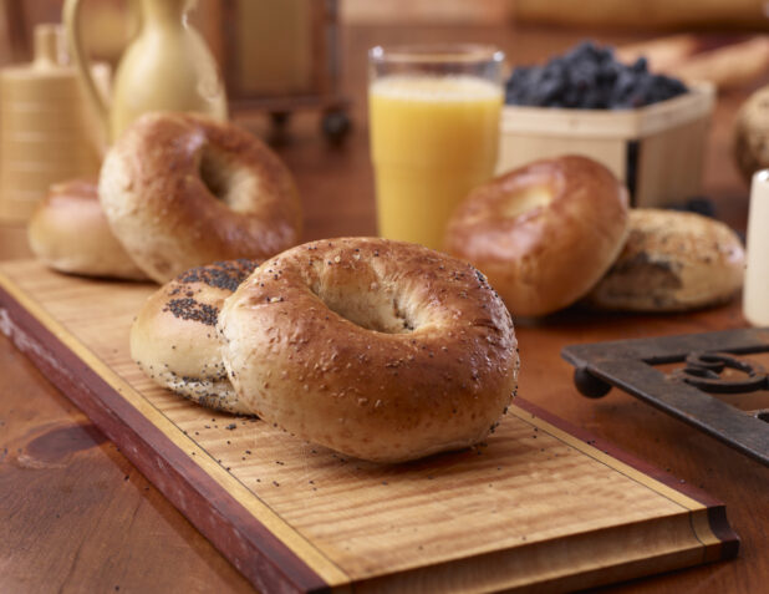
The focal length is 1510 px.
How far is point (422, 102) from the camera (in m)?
0.87
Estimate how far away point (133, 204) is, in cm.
74.4
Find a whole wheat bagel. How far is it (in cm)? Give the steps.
Pixel: (372, 348)
Endpoints: (218, 325), (517, 372)
Size in pixels = sqrt((517 - 218)^2 + (372 - 325)^2) = 303 px
Physical size: about 11.4 cm
Distance = focal length * physical size / size in pixels = 1510 * 11.4 / 303 = 56.8 cm
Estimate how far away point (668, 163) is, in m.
0.97
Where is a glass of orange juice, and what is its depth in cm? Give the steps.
Pixel: (431, 132)
Endpoints: (411, 239), (448, 45)
Size in pixels = sqrt((448 - 411)^2 + (239 - 45)^2) = 197 px
Physical size: about 11.6 cm
Distance = focal length * physical size / size in pixels = 1510 * 11.6 / 197 = 88.9 cm
